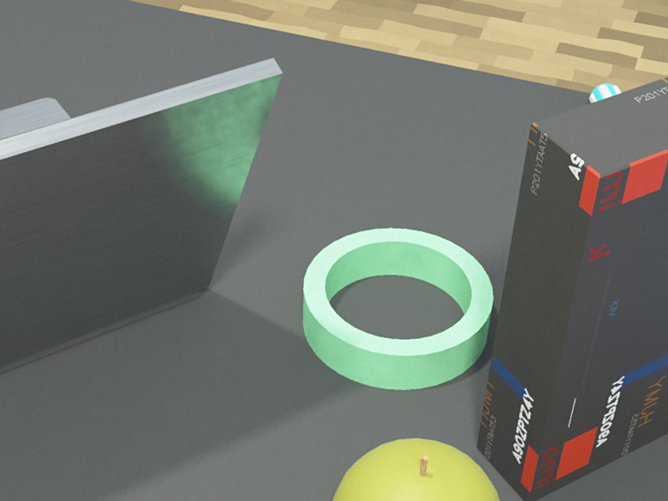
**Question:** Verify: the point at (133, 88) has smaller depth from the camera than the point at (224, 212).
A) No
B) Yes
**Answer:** A)

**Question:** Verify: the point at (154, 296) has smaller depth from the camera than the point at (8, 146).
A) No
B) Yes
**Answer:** A)

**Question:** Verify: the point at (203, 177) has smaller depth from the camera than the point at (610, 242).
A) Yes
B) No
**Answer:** B)

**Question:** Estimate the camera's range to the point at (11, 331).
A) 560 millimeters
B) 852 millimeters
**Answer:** A)

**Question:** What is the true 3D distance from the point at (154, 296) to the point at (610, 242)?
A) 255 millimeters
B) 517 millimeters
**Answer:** A)

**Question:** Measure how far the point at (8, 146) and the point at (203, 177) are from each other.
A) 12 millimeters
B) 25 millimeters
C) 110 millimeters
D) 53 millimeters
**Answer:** C)

